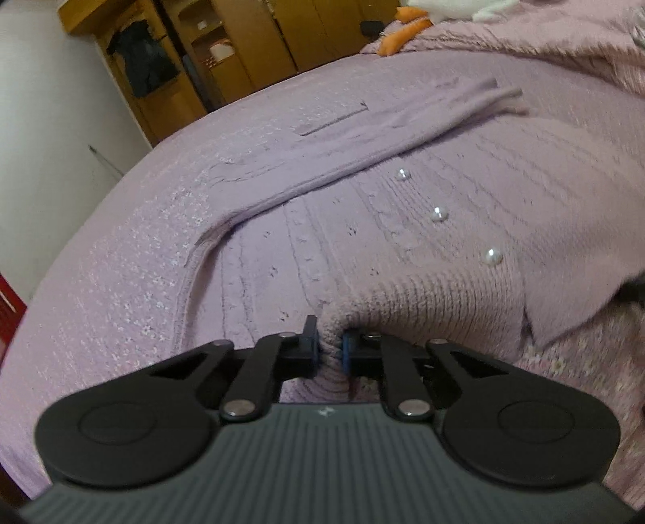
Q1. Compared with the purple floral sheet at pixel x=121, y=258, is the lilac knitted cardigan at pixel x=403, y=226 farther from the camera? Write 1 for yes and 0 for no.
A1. 0

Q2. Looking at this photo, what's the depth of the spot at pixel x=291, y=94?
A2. Approximately 82.1 centimetres.

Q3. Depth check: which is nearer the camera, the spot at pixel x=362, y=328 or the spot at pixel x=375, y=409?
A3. That's the spot at pixel x=375, y=409.

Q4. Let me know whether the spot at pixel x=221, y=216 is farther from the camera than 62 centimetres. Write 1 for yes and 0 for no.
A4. 0

